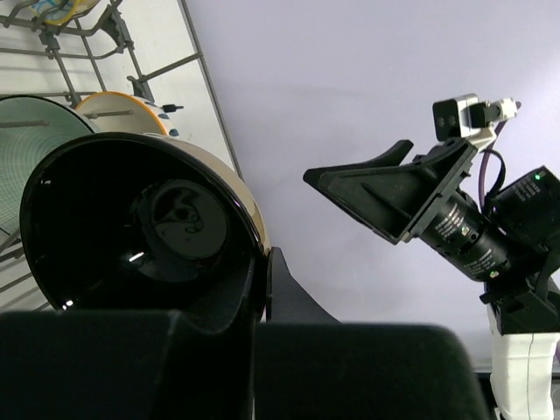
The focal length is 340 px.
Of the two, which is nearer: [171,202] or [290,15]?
[171,202]

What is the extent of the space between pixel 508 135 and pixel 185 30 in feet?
2.054

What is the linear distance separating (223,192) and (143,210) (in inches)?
3.15

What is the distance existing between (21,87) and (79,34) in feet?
0.293

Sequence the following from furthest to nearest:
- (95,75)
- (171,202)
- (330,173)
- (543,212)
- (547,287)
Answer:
(95,75)
(547,287)
(543,212)
(330,173)
(171,202)

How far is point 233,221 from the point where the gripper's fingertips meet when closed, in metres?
0.032

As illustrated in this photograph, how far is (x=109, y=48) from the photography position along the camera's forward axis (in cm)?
45.2

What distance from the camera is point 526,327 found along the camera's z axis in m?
0.341

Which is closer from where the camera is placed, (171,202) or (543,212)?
(171,202)

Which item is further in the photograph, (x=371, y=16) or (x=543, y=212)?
(x=371, y=16)

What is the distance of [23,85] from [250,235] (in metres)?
0.339

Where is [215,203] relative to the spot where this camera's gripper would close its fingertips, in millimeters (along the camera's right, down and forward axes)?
(-26, -22, 25)

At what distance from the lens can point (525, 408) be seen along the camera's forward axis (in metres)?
0.409

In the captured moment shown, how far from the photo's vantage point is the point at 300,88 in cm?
67.9

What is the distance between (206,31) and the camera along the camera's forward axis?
2.280 ft

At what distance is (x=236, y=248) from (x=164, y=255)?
4.6 cm

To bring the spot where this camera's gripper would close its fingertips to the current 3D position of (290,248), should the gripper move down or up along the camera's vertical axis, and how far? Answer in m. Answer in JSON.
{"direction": "down", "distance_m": 0.067}

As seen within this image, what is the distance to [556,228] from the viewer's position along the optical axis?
0.291 metres

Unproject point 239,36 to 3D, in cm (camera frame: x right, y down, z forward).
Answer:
(-7.9, -35.2, 68.0)

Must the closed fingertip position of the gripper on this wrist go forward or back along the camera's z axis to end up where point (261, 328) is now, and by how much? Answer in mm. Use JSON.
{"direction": "back", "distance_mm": 115}

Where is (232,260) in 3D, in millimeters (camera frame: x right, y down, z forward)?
(-24, 25, 177)

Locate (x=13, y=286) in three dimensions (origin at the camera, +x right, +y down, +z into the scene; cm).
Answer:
(-22.5, 6.3, 28.7)

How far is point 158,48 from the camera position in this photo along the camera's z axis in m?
0.560

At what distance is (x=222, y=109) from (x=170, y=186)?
600 mm

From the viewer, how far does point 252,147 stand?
2.441 ft

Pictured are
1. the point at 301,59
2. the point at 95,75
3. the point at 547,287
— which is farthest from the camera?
the point at 301,59

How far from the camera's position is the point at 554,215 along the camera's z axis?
11.32 inches
